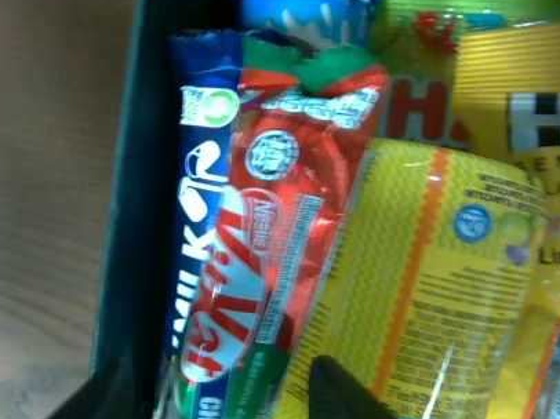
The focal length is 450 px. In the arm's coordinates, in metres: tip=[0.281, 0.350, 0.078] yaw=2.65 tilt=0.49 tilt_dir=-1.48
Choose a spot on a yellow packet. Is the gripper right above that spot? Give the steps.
Yellow packet: pixel (559, 83)
Going straight down, the gripper lands at: (215, 392)
Gap right in the picture ≈ 0.079 m
Gap up in the picture ≈ 0.073 m
Picture right, in the arm's axes = (cos(yaw), sin(yaw)) = (cos(2.65), sin(2.65)) = (-0.882, 0.472)
Picture up, in the arm's axes = (-sin(yaw), cos(yaw)) = (-0.472, -0.882)
Move = gap right × picture right + gap up × picture up = 0.079 × (-0.882, 0.472) + 0.073 × (-0.472, -0.882) = (-0.104, -0.027) m
New position = tip + move = (0.281, 0.350) + (-0.104, -0.027) = (0.177, 0.323) m
Distance to move = √((-0.104)² + (-0.027)²) = 0.107 m
Lined up (within 0.02 m)? 0.107 ≥ 0.02, so no
